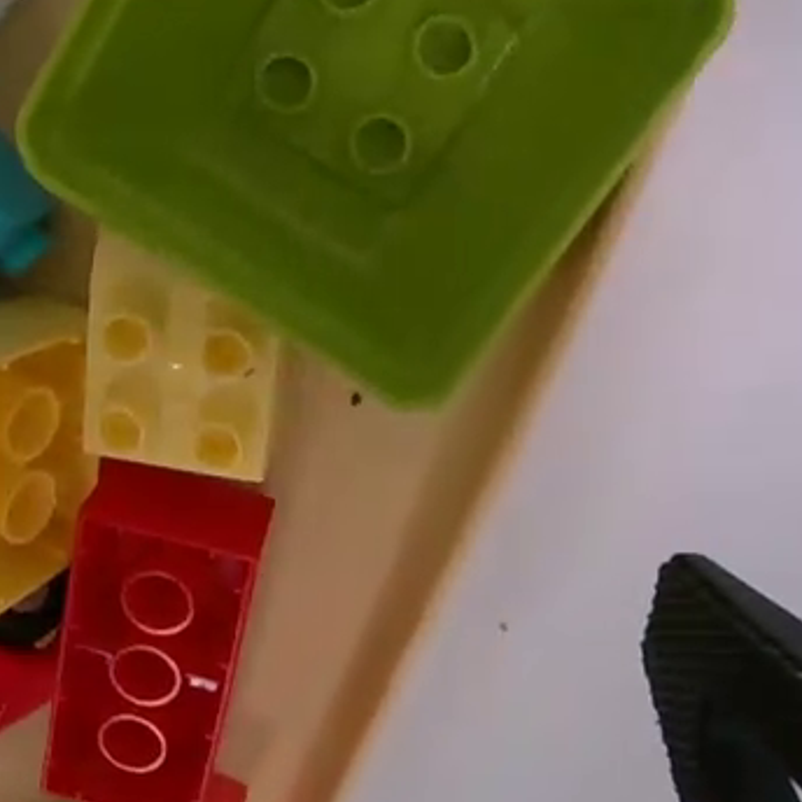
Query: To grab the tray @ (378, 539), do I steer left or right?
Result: right
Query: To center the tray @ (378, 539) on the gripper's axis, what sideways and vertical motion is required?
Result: 1.4 cm to the right, 5.1 cm down
